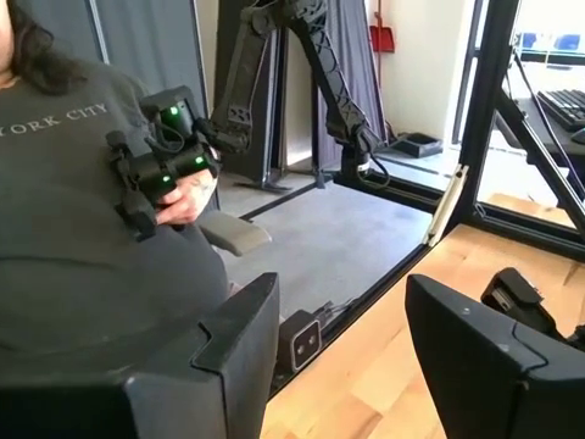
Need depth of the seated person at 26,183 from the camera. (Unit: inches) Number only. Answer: 21
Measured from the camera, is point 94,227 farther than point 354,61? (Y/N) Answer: N
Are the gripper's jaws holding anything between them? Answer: No, the space between the jaws is empty.
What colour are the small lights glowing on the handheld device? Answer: Green
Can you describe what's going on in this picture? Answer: A person in a dark T-shirt holds a black device with glowing lights beside a black-framed workstation. Two dark gripper jaws reach in from the bottom of the view, near a light wooden surface. Behind them are a jointed black arm, a grey floor and a bright window area.
